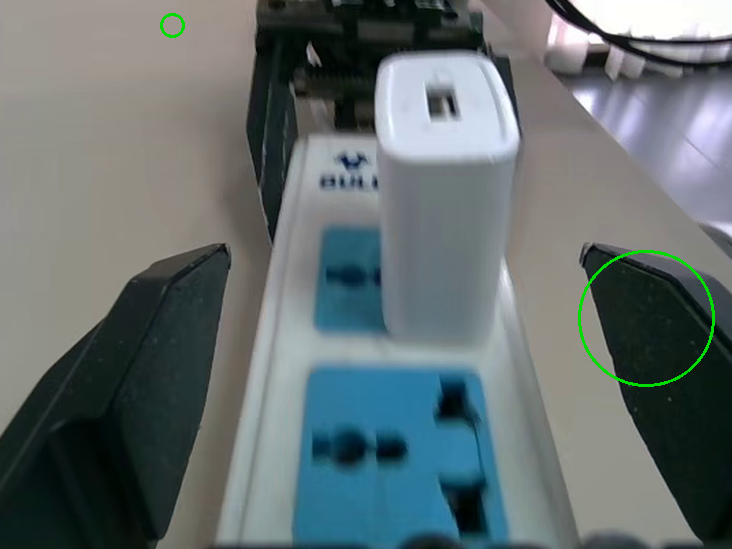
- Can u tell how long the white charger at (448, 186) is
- 6.3 cm
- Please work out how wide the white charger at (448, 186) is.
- 2.5 cm
